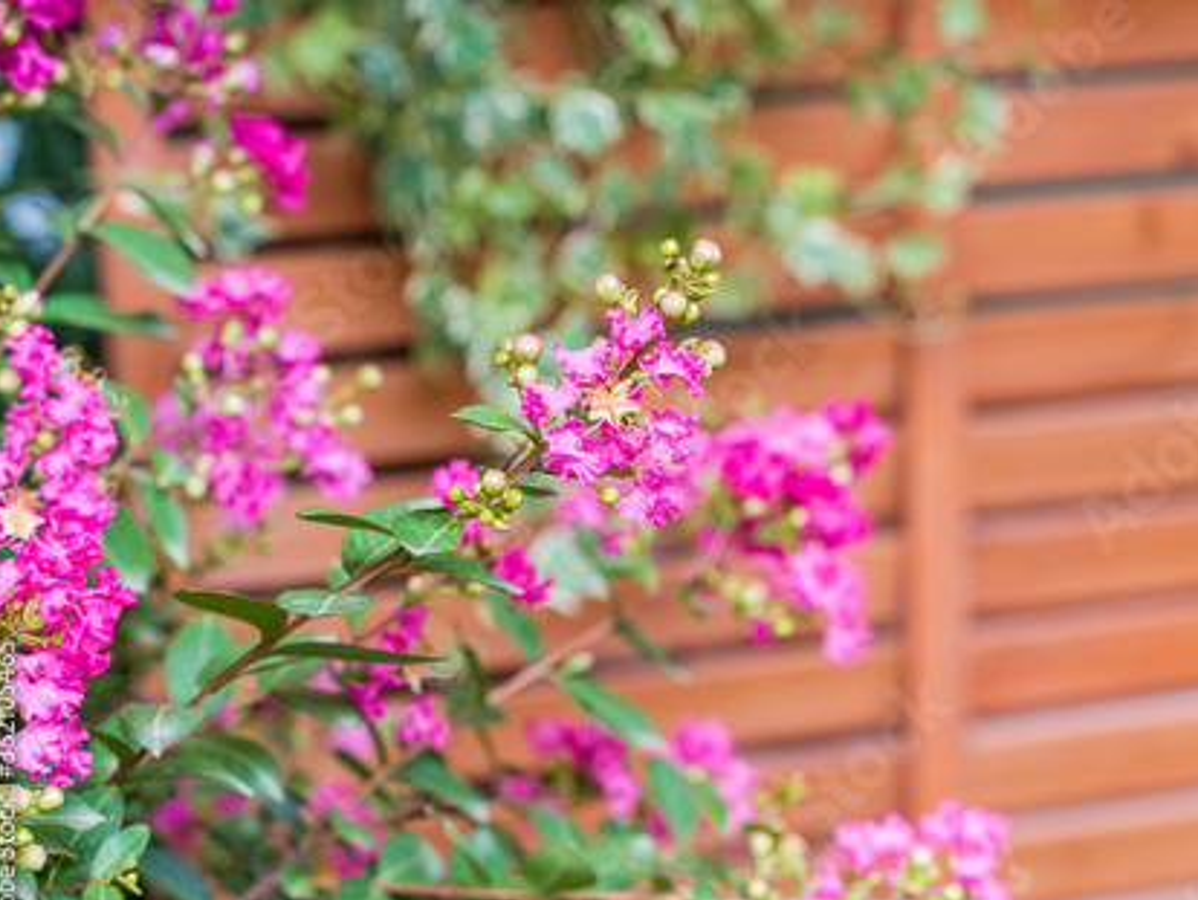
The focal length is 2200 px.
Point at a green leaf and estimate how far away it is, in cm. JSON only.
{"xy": [348, 652], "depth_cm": 85.0}
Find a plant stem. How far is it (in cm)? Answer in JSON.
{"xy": [264, 652], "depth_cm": 87.0}
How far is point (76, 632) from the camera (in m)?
0.81
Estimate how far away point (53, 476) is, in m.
0.86
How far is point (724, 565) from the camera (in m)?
1.13
